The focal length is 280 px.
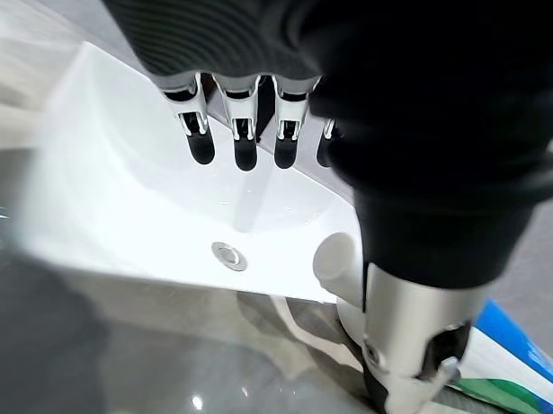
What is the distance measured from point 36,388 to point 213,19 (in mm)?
107

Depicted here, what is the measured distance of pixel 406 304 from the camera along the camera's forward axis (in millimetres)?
105

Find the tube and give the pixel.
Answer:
(505, 362)

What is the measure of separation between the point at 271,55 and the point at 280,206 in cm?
44.2

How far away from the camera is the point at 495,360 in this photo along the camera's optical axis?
5.79 inches

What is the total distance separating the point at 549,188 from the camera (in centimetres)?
6.9

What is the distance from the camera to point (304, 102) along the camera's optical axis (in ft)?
0.502

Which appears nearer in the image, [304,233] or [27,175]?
[27,175]

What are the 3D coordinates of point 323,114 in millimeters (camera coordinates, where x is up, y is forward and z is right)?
(26, 80, 13)

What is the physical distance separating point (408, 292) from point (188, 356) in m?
0.086

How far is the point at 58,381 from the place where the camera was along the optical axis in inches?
3.01

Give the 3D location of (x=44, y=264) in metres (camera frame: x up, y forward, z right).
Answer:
(-0.022, 0.105, -0.086)

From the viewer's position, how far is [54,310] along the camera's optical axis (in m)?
0.092

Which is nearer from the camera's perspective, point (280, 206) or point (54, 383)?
point (54, 383)

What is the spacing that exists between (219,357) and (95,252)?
77mm

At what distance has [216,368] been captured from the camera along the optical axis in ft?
0.349

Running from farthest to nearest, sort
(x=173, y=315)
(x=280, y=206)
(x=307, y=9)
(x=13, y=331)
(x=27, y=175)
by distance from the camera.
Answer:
1. (x=280, y=206)
2. (x=27, y=175)
3. (x=173, y=315)
4. (x=13, y=331)
5. (x=307, y=9)

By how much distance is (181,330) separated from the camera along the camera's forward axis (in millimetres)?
113
